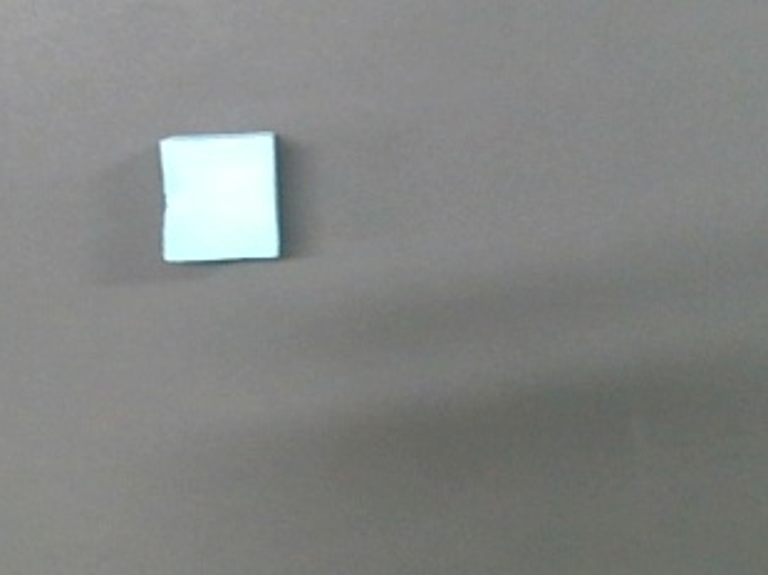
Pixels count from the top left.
Query: If I'm looking through this camera, how far away is the blue block at (x=221, y=189) in centimetres? No need to be exact. Return JSON.
Result: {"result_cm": 49}
Query: Can you estimate how wide the blue block at (x=221, y=189) actually is in centimetres? No need to be exact. Return JSON.
Result: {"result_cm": 6}
